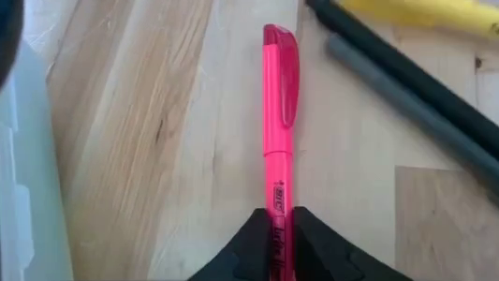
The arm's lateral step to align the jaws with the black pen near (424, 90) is 0.048 meters to the right.
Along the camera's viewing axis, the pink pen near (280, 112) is 0.107 meters out.
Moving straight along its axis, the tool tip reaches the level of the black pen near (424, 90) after 0.012 meters.
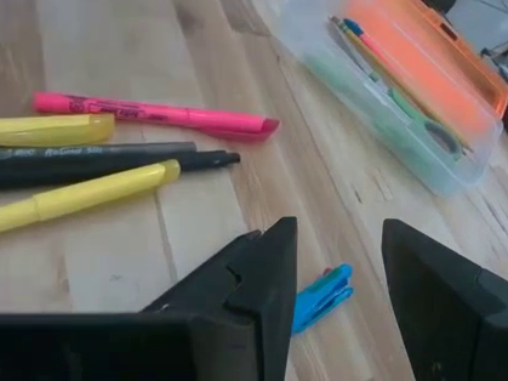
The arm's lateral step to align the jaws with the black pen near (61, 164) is 0.121 meters to the left.
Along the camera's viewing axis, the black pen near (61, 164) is 0.177 meters out.
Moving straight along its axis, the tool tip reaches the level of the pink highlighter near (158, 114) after 0.122 meters.
